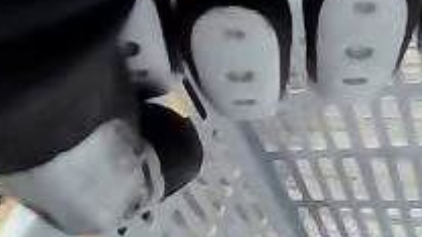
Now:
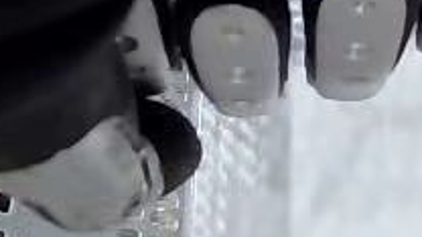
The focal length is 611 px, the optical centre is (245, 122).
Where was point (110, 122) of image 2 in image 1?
on the gripper
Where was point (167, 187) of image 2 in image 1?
on the gripper
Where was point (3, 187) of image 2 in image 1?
on the gripper
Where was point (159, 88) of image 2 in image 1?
on the gripper
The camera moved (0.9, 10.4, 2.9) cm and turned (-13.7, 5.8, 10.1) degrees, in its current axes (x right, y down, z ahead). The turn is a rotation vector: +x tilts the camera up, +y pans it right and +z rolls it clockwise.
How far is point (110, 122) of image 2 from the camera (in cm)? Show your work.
Same point in image 1: it moves with the camera, so can't triangulate
Depth: about 8.3 cm
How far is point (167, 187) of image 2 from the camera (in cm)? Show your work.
Same point in image 1: it moves with the camera, so can't triangulate
Depth: about 11.1 cm
